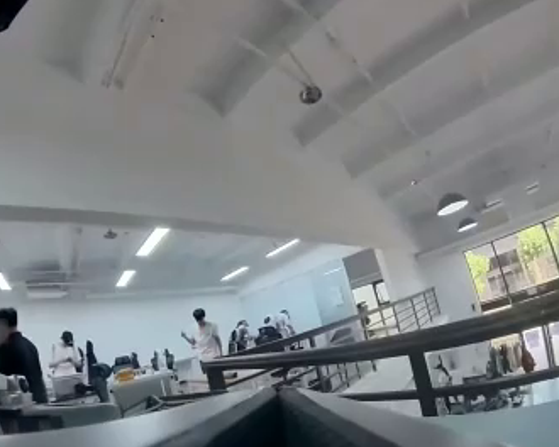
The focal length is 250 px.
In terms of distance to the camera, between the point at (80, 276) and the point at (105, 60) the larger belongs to the point at (80, 276).
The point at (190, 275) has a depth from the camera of 5.63 m.
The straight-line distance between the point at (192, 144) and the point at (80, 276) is 4.57 m.
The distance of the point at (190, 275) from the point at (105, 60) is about 4.65 m.
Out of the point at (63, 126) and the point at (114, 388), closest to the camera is the point at (114, 388).
